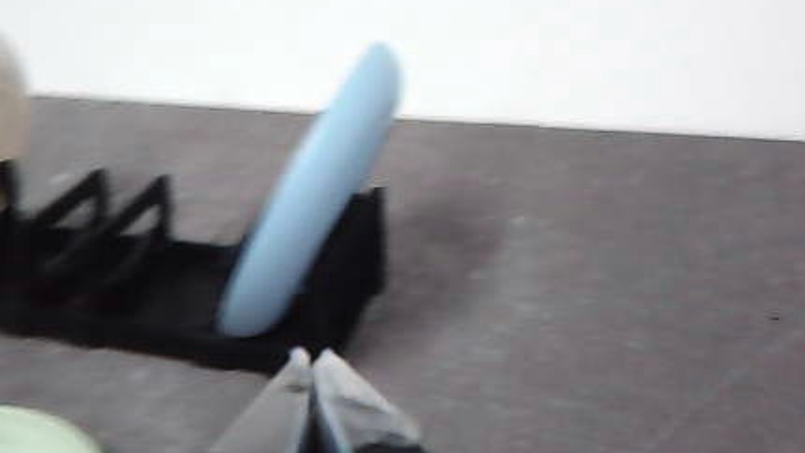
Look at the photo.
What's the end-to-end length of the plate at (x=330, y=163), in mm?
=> About 178 millimeters, I think.
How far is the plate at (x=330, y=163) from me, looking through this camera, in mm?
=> Estimated at 416 millimeters.
